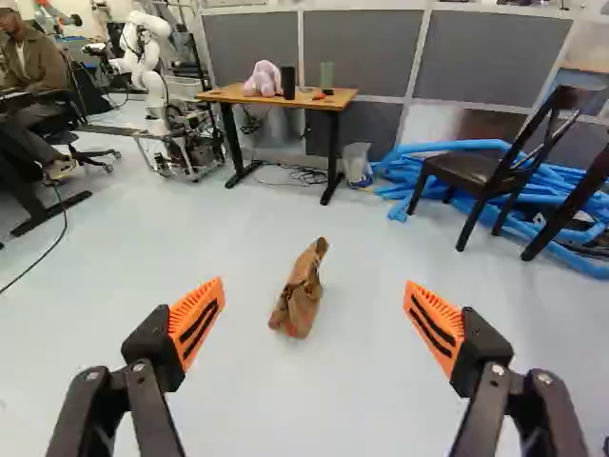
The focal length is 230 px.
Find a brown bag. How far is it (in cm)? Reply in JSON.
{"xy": [297, 294], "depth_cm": 89.0}
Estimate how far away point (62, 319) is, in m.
1.06
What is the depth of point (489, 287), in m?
1.23
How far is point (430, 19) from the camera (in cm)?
140.0
